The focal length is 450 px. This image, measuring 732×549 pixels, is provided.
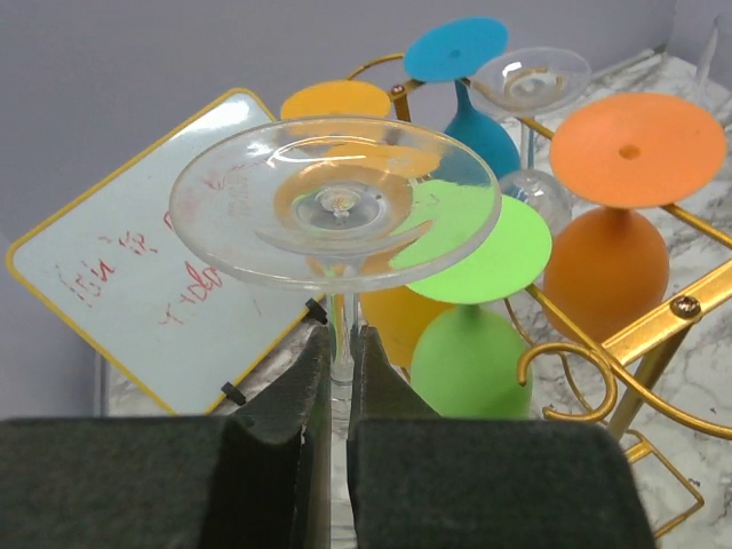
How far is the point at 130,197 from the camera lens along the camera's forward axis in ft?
1.69

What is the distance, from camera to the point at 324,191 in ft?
0.35

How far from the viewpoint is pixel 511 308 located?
22.33 inches

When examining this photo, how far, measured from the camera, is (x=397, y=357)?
1.134 ft

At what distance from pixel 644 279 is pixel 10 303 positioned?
726 mm

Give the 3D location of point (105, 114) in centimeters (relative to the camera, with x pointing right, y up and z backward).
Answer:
(-35.2, 22.0, -59.0)

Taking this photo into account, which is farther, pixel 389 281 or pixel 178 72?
pixel 178 72

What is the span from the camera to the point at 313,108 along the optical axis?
12.17 inches

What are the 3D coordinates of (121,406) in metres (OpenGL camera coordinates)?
(-0.338, -0.172, -0.604)

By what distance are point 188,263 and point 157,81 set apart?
0.834ft

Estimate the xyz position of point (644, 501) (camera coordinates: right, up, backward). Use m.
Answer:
(0.255, -0.206, -0.412)

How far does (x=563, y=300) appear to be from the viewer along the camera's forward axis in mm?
309

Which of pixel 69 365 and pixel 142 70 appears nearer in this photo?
pixel 142 70

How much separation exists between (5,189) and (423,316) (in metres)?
0.63

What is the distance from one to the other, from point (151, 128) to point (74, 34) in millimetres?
135

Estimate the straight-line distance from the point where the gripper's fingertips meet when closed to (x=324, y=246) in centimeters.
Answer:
6.1

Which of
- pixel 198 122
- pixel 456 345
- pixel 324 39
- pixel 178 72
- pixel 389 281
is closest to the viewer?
pixel 389 281

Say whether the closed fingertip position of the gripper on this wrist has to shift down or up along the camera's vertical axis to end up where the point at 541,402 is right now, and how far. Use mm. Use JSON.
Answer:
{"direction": "down", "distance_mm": 115}

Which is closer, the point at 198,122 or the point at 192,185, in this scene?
the point at 192,185

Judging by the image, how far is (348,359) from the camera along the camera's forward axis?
0.13 meters

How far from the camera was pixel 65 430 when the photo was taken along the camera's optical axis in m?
0.03

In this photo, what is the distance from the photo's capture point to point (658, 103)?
0.738 feet

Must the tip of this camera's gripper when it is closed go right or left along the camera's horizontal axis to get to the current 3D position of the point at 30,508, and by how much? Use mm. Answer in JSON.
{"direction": "left", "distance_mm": 16}

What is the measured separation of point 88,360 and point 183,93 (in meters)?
0.43

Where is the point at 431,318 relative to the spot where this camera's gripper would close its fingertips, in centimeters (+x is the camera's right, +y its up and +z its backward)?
(4.9, -0.7, -15.8)

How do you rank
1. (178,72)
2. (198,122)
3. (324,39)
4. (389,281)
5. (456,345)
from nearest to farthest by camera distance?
1. (389,281)
2. (456,345)
3. (198,122)
4. (178,72)
5. (324,39)

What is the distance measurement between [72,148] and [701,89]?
98.1 centimetres
